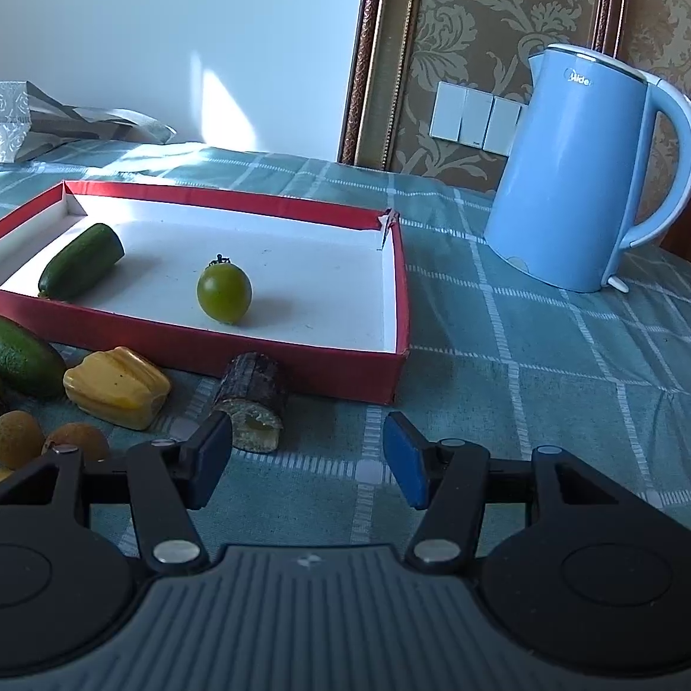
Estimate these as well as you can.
The estimated distance from the blue kettle at (578, 174) to the cucumber at (81, 260) is 41.8 cm.
The green tomato at (223, 294) measures 3.5 cm across.
When the red tray at (311, 377) and the green tomato at (223, 294) are compared by distance to the camera, the closer is the red tray.
In this image, the depth of the teal checked cloth at (548, 394) is roughly 25.4 cm.
The depth of the blue kettle at (578, 174) is 34.1 cm.
From the lens, the cucumber at (81, 260) is about 26.8 cm away.
